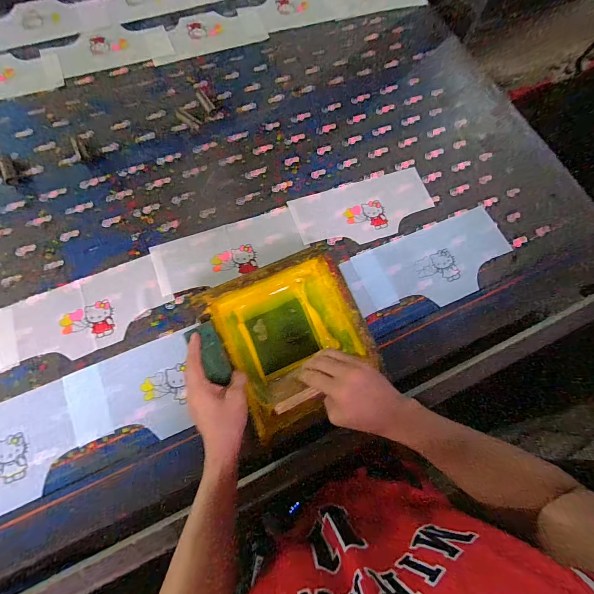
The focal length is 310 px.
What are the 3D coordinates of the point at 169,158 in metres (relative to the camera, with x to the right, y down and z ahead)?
(-0.264, -0.287, 0.637)

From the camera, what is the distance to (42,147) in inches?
24.66

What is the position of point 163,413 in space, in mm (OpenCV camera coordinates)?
(-211, 185, 488)

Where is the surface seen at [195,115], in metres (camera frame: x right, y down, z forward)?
(-0.223, -0.398, 0.675)

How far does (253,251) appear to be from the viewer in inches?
22.82

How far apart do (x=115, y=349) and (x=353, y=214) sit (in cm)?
49.7

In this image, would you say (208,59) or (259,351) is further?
(208,59)

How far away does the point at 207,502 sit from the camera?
0.352 metres

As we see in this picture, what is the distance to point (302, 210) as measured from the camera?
2.000 ft

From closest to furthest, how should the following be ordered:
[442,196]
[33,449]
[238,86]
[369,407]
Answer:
1. [369,407]
2. [33,449]
3. [442,196]
4. [238,86]

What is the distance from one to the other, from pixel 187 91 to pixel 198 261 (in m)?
0.427

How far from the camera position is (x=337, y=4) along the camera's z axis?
80.0 centimetres

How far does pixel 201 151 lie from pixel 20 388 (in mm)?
534

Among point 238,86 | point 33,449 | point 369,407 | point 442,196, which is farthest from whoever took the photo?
point 238,86

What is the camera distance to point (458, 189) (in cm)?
64.4

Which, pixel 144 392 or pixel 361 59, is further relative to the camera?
pixel 361 59

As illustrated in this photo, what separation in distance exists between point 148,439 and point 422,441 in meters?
0.401

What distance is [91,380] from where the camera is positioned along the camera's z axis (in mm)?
500

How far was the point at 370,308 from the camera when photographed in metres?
0.557

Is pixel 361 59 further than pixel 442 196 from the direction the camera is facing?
Yes

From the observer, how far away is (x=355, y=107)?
710mm

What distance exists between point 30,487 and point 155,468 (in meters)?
0.172

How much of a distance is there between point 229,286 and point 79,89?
2.069 ft
